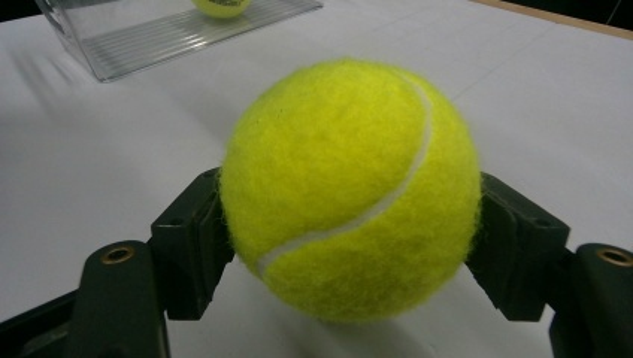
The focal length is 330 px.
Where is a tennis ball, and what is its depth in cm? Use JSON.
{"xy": [350, 193], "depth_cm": 4.9}
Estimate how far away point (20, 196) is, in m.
0.164
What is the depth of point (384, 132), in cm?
5.0
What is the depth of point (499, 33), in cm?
31.1
